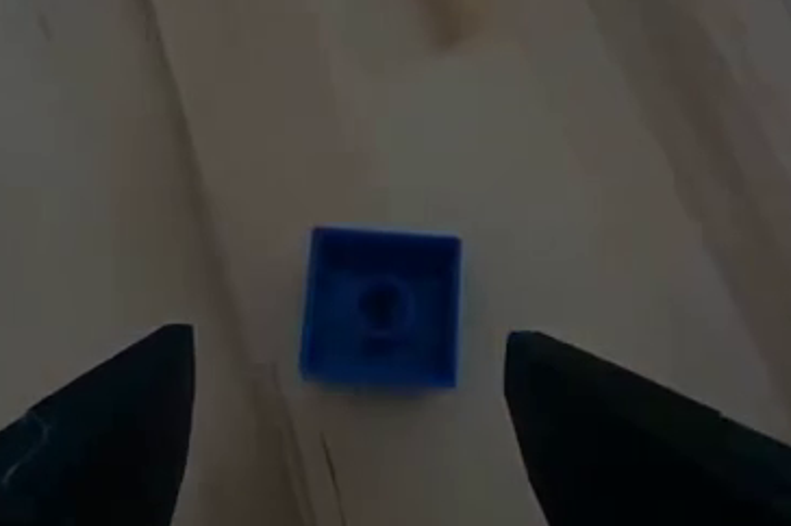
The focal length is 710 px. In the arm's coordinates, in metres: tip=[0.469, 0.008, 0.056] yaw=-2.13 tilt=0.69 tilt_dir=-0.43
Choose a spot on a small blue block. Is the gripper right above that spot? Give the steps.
Small blue block: at (383, 274)
Where the gripper would land: (363, 385)
Offset right in the image ≈ 0.005 m
Offset up in the image ≈ 0.023 m
Image right, in the arm's axes = (cos(yaw), sin(yaw)) = (cos(-2.13), sin(-2.13)) = (-0.531, -0.848)
Image up, in the arm's axes = (-sin(yaw), cos(yaw)) = (0.848, -0.531)
Move = offset right × image right + offset up × image up = 0.005 × (-0.531, -0.848) + 0.023 × (0.848, -0.531) = (0.017, -0.016) m
Target = tip + move = (0.469, 0.008) + (0.017, -0.016) = (0.486, -0.008) m
Distance to move = √(0.017² + (-0.016)²) = 0.023 m
Lined up (within 0.02 m)? 0.023 ≥ 0.02, so no
